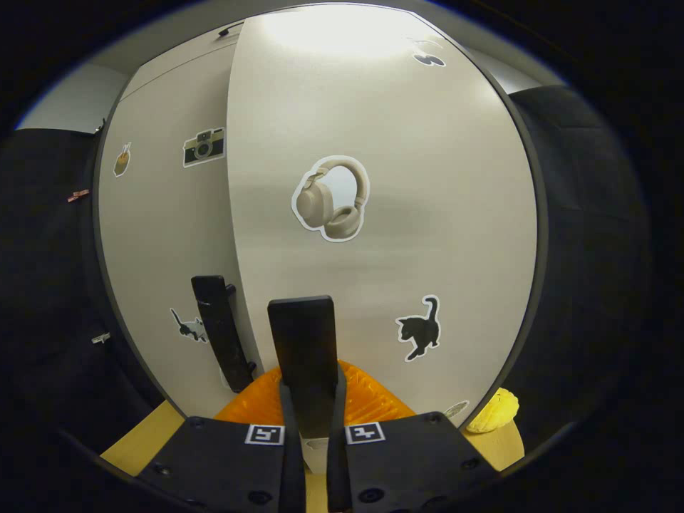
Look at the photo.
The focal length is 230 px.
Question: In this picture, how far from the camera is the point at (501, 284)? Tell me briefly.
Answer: Roughly 141 mm.

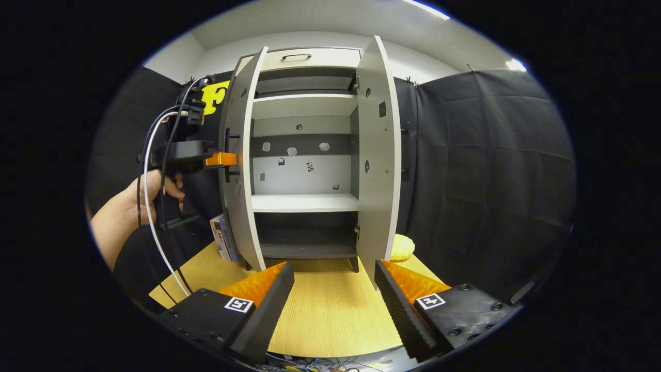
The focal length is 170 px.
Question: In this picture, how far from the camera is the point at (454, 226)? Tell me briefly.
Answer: Roughly 726 mm.

